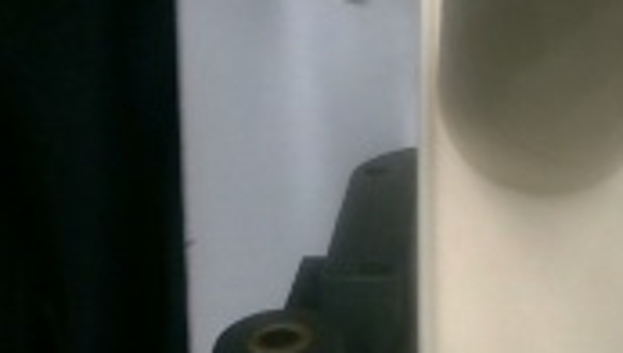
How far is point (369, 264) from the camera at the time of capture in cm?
8.5

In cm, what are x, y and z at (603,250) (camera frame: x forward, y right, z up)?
(8.0, 3.1, -0.8)

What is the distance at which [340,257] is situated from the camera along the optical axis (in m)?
0.086

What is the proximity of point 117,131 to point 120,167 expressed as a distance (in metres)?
0.015

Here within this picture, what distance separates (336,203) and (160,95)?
111 mm

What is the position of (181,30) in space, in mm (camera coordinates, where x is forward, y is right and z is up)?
(243, -37, 43)

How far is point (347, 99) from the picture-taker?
225 mm

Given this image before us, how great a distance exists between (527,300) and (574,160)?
0.055 feet

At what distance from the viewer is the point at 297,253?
0.203 metres

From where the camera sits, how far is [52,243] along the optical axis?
265 millimetres

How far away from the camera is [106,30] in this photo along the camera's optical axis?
0.309m

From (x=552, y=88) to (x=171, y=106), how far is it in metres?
0.229

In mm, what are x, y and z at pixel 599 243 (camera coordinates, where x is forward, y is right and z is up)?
(80, 31, -7)

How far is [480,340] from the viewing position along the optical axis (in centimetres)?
7.6

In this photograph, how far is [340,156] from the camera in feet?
0.708

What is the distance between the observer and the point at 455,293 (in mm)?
79
